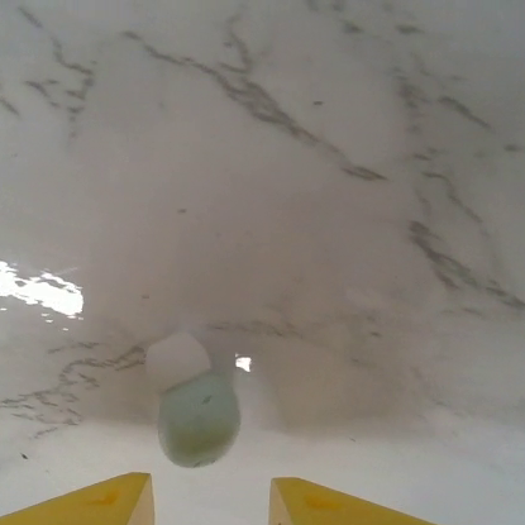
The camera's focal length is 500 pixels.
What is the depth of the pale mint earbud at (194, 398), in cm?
10.2
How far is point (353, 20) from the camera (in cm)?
7.5
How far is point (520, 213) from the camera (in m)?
0.087
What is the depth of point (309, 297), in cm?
9.4
